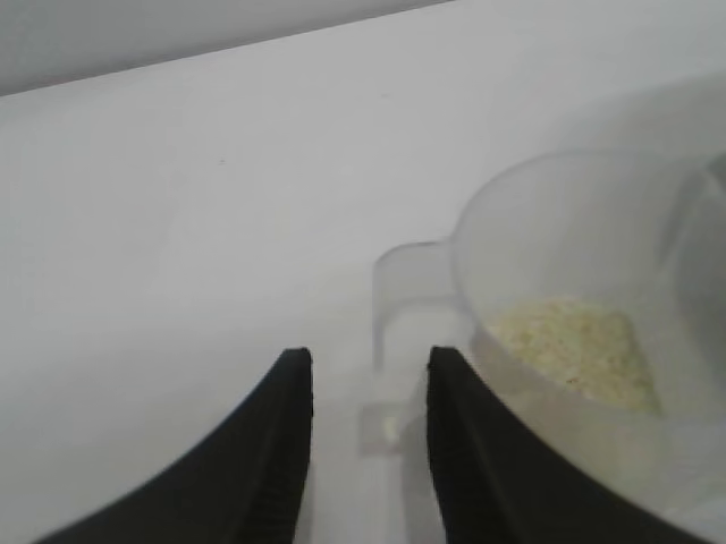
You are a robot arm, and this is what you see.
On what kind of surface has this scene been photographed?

A plain, white, flat surface

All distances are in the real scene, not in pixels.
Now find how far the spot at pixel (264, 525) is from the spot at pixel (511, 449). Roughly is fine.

3 centimetres.

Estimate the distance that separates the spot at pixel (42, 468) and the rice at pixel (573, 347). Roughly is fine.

16 centimetres.

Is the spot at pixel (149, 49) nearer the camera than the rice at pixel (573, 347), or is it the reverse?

The rice at pixel (573, 347).

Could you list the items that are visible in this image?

The image shows a transparent handled container, some pale grains inside it, two dark gripper fingers, a dark object at the right edge and a white surface.

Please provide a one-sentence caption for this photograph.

A clear cup with a handle holds pale yellowish grains near two dark gripper fingers.

